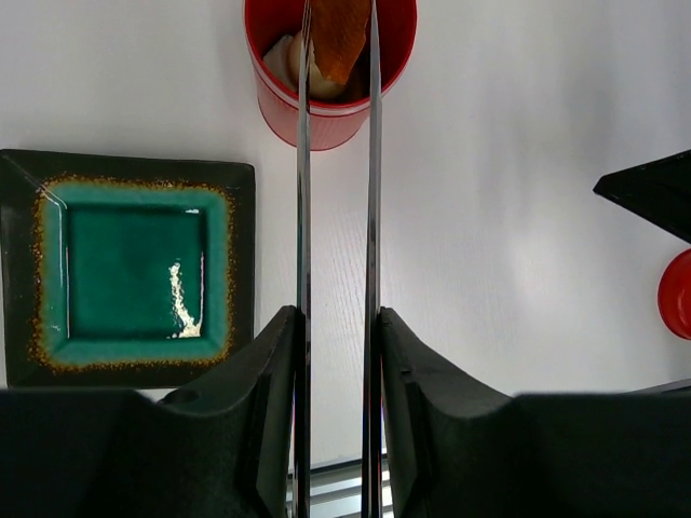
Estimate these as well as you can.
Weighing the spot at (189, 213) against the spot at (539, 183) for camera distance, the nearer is the spot at (189, 213).
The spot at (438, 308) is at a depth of 438 millimeters.
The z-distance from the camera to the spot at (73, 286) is 370 millimeters.
